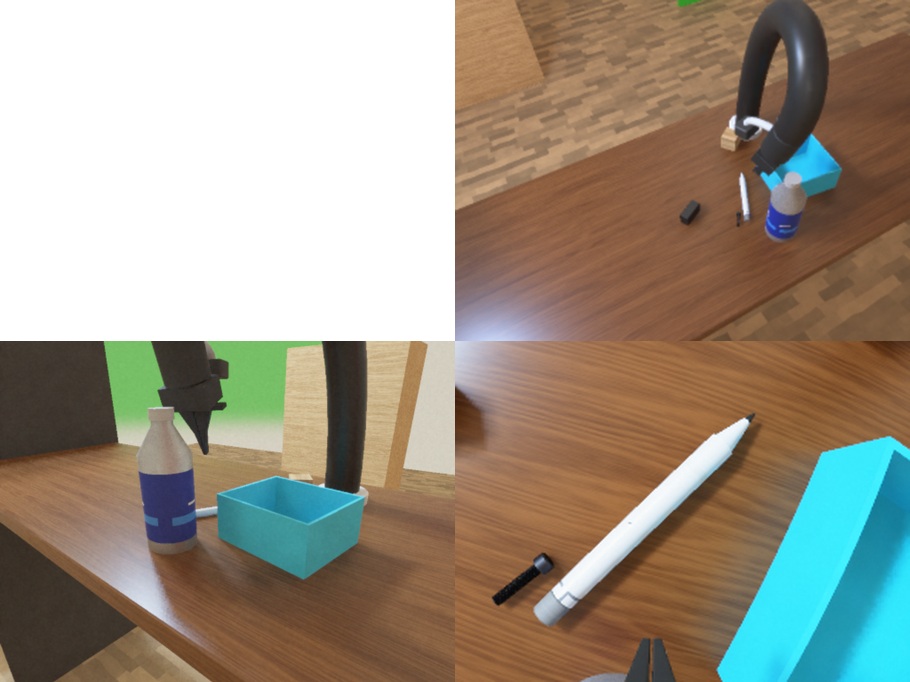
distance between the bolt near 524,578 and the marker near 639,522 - 0.061 meters.
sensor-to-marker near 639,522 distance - 0.189 meters.
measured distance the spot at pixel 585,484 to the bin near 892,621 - 0.180 meters.
